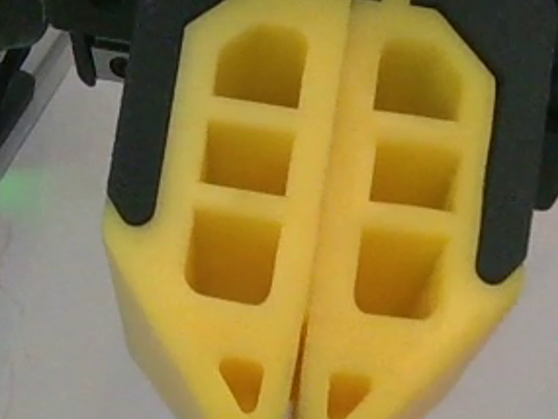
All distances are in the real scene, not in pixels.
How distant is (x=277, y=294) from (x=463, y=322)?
0.022m

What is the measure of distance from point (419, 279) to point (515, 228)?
1.3 centimetres

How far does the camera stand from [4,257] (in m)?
0.385

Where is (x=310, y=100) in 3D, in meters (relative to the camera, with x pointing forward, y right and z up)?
(0.094, 0.004, 0.013)

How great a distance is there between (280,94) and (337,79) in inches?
0.42

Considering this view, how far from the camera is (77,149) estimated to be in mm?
466

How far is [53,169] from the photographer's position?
1.466 ft

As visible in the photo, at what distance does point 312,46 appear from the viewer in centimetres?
9.6

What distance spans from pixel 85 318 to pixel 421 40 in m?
0.306

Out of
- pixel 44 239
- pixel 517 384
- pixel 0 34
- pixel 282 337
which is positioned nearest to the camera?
pixel 282 337

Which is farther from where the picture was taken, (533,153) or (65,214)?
(65,214)

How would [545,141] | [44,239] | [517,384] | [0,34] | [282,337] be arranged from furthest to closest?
[517,384] → [44,239] → [0,34] → [545,141] → [282,337]

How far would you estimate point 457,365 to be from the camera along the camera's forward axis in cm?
9.1

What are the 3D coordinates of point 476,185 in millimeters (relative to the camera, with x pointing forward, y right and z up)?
(93, 24, 3)

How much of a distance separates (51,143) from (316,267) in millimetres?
400

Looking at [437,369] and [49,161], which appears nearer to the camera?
[437,369]

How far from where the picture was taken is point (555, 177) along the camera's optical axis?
147 millimetres

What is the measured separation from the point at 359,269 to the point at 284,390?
0.018 metres

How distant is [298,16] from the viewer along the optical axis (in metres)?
0.097

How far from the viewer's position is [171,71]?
0.314 ft

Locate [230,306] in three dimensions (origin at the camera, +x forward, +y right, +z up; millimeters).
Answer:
(88, -6, -11)

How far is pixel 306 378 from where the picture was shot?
0.087 m

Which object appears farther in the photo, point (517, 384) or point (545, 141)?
point (517, 384)
